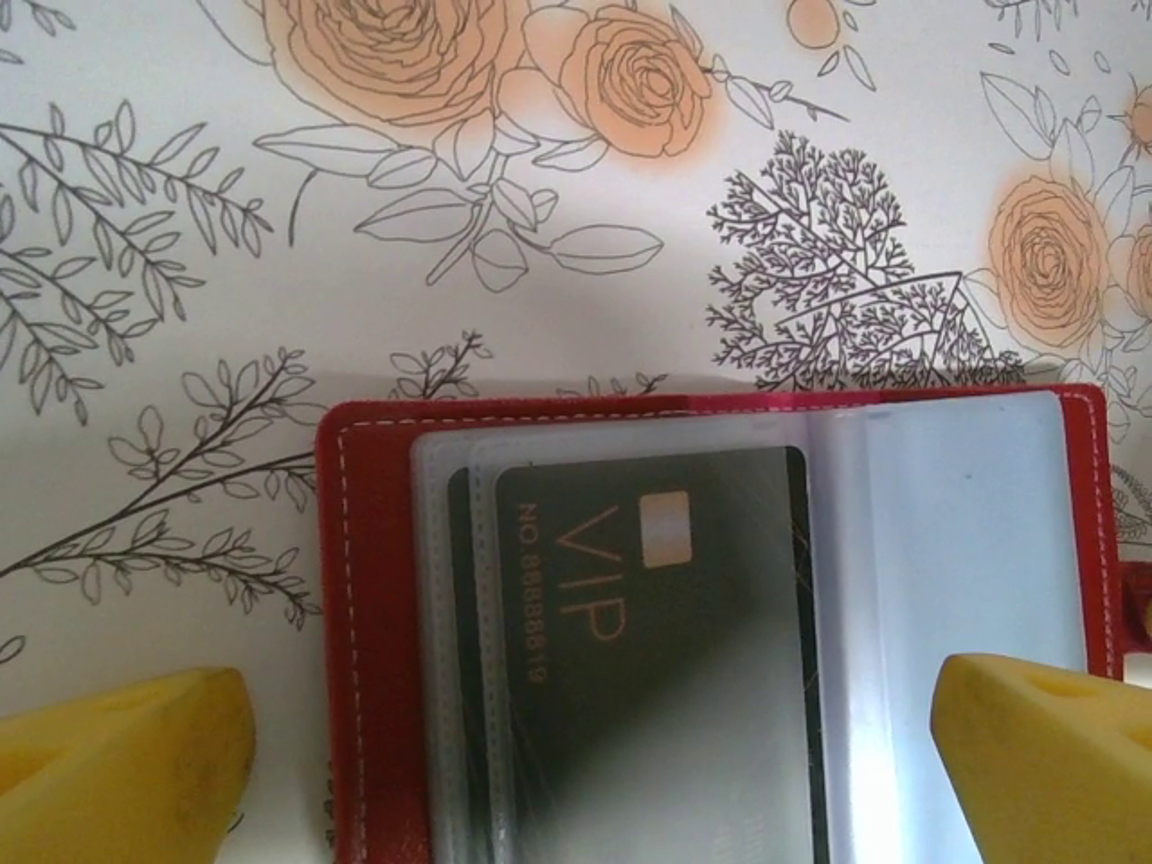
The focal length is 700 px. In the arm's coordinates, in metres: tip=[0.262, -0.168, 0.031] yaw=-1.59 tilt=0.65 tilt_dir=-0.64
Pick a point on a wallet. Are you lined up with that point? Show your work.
Wallet: pixel (641, 629)
Going straight down, the gripper lands at: (574, 675)
Offset right in the image ≈ 0.011 m
Offset up in the image ≈ 0.005 m
Image right, in the arm's axes = (cos(yaw), sin(yaw)) = (cos(-1.59), sin(-1.59)) = (-0.019, -1.000)
Image up, in the arm's axes = (-sin(yaw), cos(yaw)) = (1.000, -0.019)
Move = offset right · image right + offset up · image up = 0.011 · (-0.019, -1.000) + 0.005 · (1.000, -0.019) = (0.005, -0.011) m
Goal = tip + move = (0.262, -0.168) + (0.005, -0.011) = (0.267, -0.179) m
Length of the move = √(0.005² + (-0.011)²) = 0.012 m
Lined up (within 0.02 m)? 0.012 < 0.02, so yes
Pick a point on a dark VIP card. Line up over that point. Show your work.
Dark VIP card: pixel (657, 571)
Going straight down, the gripper lands at: (574, 675)
Offset right in the image ≈ 0.014 m
Offset up in the image ≈ 0.014 m
Image right, in the arm's axes = (cos(yaw), sin(yaw)) = (cos(-1.59), sin(-1.59)) = (-0.019, -1.000)
Image up, in the arm's axes = (-sin(yaw), cos(yaw)) = (1.000, -0.019)
Move = offset right · image right + offset up · image up = 0.014 · (-0.019, -1.000) + 0.014 · (1.000, -0.019) = (0.014, -0.014) m
Goal = tip + move = (0.262, -0.168) + (0.014, -0.014) = (0.276, -0.182) m
Length of the move = √(0.014² + (-0.014)²) = 0.01980 m
Lined up already (within 0.02 m)? 0.01980 < 0.02, so yes
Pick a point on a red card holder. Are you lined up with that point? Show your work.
Red card holder: pixel (366, 440)
Going straight down, the gripper lands at: (574, 675)
Offset right in the image ≈ -0.028 m
Offset up in the image ≈ 0.034 m
Image right, in the arm's axes = (cos(yaw), sin(yaw)) = (cos(-1.59), sin(-1.59)) = (-0.019, -1.000)
Image up, in the arm's axes = (-sin(yaw), cos(yaw)) = (1.000, -0.019)
Move = offset right · image right + offset up · image up = -0.028 · (-0.019, -1.000) + 0.034 · (1.000, -0.019) = (0.035, 0.027) m
Goal = tip + move = (0.262, -0.168) + (0.035, 0.027) = (0.297, -0.141) m
Length of the move = √(0.035² + 0.027²) = 0.044 m
Lined up (within 0.02 m)? 0.044 ≥ 0.02, so no
